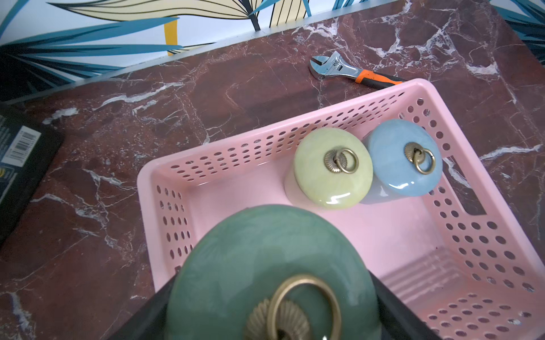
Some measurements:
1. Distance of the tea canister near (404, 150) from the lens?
~7.5 inches
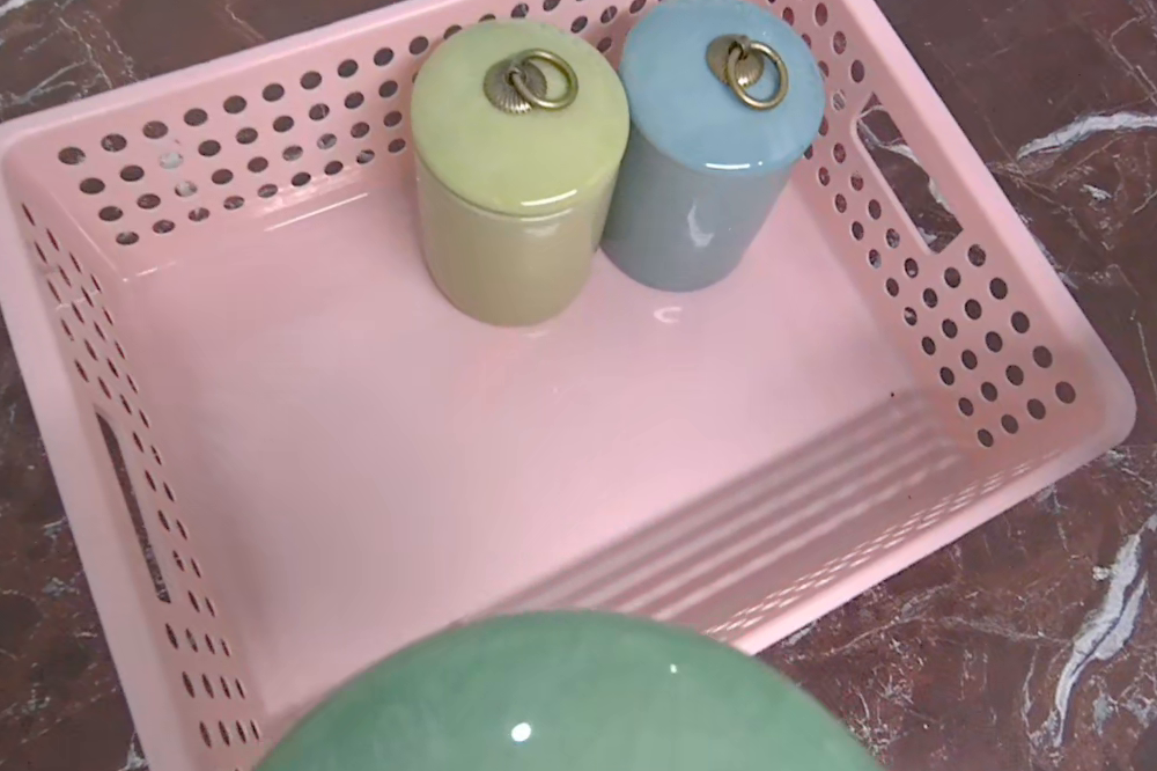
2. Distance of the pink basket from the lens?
~12.7 inches
